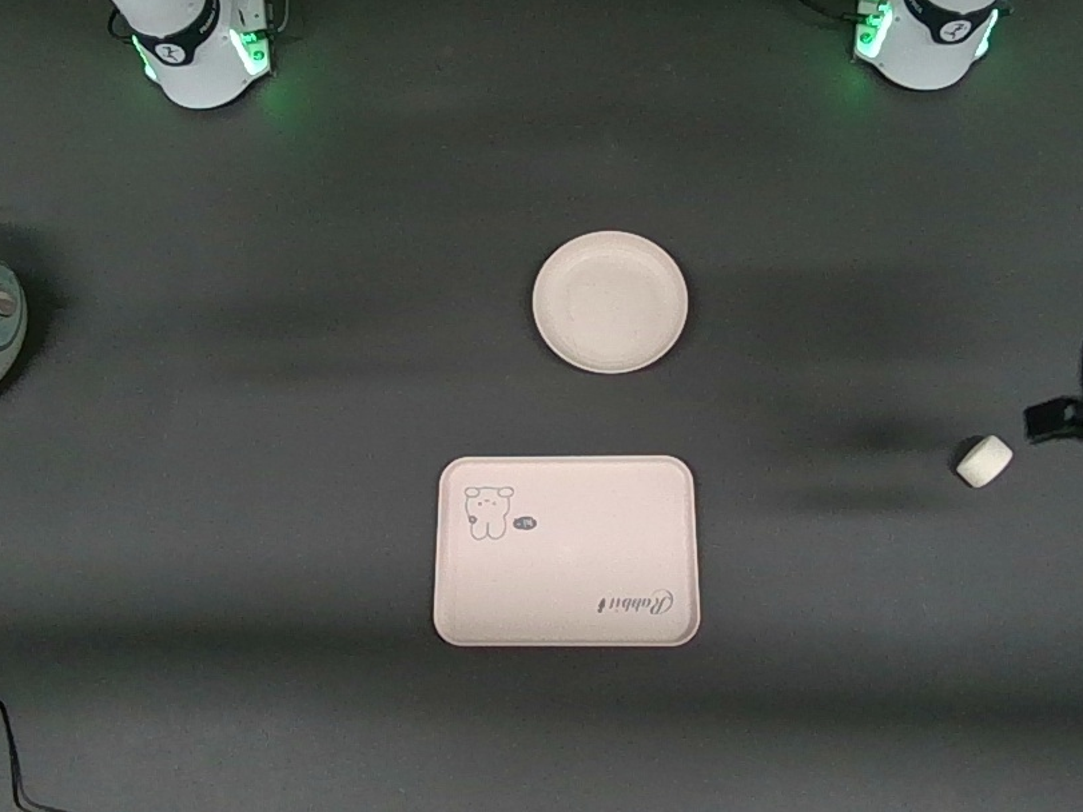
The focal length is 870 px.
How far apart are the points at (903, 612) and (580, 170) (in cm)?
68.6
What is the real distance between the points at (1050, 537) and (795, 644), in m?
0.323
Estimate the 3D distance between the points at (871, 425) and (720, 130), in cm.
45.6
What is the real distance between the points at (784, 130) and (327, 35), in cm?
68.4
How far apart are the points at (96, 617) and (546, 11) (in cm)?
100.9
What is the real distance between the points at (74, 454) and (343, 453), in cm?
34.2
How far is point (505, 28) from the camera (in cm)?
128.3
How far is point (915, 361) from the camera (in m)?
1.088
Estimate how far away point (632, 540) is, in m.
1.027
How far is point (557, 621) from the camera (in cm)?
99.7
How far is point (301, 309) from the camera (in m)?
1.150
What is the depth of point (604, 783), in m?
0.940
